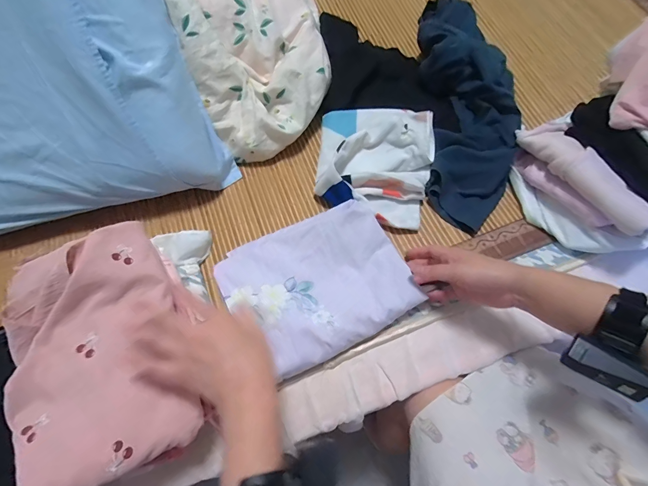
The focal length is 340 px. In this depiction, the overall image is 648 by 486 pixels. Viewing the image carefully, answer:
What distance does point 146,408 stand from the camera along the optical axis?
366 millimetres

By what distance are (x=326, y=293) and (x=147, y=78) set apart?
389 mm

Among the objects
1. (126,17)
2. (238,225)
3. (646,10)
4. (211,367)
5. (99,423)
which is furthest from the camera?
(646,10)

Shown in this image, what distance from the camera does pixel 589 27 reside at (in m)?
0.697

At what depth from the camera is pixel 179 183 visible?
0.546m

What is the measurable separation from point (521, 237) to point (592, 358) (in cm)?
24.7

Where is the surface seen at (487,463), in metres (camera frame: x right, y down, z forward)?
(0.197, 0.265, 0.406)

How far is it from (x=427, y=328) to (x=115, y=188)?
0.513 metres

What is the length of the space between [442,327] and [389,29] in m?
0.652

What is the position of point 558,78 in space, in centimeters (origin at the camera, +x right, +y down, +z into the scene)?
(46.5, -32.5, 66.8)

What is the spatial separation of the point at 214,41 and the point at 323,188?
289mm

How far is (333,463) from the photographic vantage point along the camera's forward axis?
850 mm

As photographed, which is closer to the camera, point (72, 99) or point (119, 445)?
point (119, 445)

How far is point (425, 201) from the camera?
1.891 ft

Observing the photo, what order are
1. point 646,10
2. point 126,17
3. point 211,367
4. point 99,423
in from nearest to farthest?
point 211,367 → point 99,423 → point 126,17 → point 646,10

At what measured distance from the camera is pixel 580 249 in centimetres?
50.6

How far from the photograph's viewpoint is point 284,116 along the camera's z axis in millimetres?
596

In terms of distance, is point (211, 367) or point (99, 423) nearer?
point (211, 367)

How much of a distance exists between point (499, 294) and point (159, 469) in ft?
1.571

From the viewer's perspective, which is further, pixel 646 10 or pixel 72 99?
pixel 646 10

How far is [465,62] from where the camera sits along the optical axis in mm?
592

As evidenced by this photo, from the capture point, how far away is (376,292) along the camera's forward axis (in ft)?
1.595

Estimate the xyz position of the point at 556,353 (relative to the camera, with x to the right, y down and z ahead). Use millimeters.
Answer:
(328, 156, 476)
